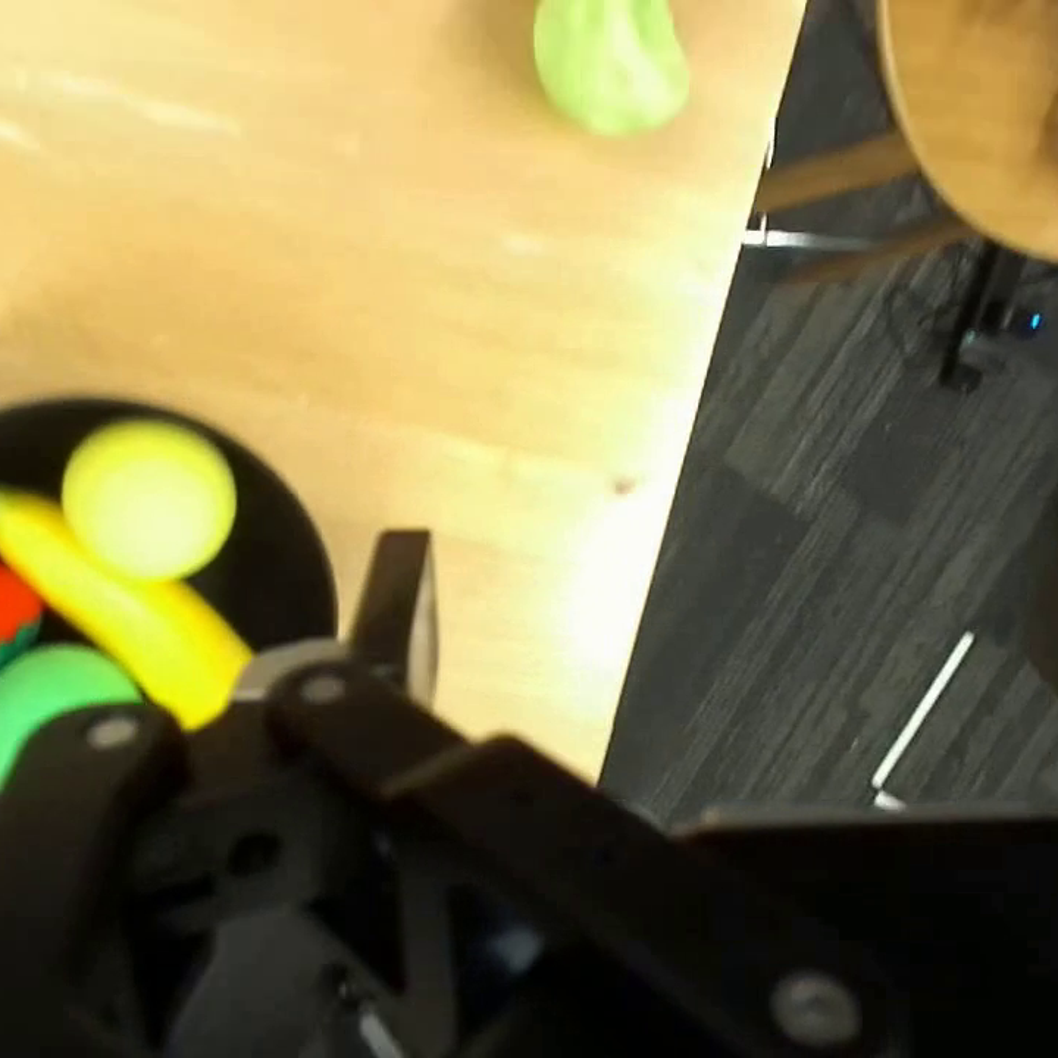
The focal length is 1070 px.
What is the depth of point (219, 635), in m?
0.414
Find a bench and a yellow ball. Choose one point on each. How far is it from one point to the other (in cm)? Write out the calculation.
Bench: at (462, 331), depth ≈ 46.2 cm
Yellow ball: at (152, 498), depth ≈ 38.4 cm
Gap in the image plane ≈ 12.5 cm
Depth gap = 46.2 − 38.4 = 7.8 cm
Distance = √(gap in the image plane² + depth gap²) = √(12.5² + 7.8²) = 14.7 cm
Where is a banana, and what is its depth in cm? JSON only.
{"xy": [108, 601], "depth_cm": 39.8}
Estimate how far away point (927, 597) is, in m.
1.540
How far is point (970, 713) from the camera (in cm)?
159.3
